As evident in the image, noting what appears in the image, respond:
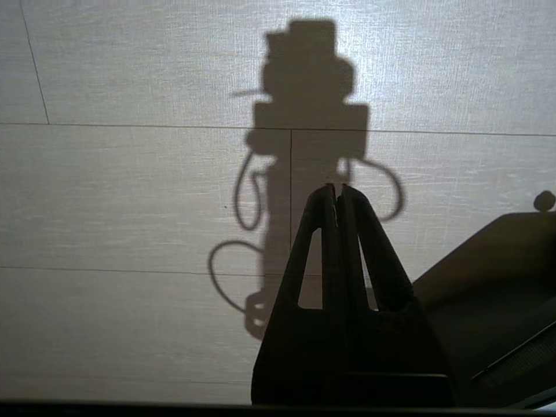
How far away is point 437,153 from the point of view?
17.00 inches

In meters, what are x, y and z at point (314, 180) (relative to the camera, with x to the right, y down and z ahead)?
(0.046, -0.035, 0.459)

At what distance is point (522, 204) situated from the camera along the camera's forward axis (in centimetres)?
44.4

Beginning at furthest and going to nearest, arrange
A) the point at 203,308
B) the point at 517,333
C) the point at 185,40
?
the point at 203,308 > the point at 185,40 > the point at 517,333

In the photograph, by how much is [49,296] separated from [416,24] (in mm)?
608

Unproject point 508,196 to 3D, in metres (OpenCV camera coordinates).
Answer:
(0.284, -0.016, 0.442)

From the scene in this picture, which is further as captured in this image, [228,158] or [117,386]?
[117,386]

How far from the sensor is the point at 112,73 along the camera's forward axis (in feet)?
1.429

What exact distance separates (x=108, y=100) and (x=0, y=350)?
46.5 cm

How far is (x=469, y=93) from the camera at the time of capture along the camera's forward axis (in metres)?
0.404

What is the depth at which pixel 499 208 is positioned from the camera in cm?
44.9

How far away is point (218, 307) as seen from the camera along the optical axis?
54.3cm

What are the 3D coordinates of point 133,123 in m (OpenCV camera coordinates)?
(-0.169, -0.100, 0.455)

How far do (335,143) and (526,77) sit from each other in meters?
0.220

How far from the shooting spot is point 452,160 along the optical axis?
0.434 metres

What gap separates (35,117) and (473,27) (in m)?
0.508

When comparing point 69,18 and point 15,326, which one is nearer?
point 69,18

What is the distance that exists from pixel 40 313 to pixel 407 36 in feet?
2.073

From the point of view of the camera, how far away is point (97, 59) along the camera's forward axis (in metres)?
0.431

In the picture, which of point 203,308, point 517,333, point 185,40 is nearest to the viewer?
point 517,333

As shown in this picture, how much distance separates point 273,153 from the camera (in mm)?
451

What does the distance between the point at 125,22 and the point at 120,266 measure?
0.310 metres

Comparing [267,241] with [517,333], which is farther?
[267,241]
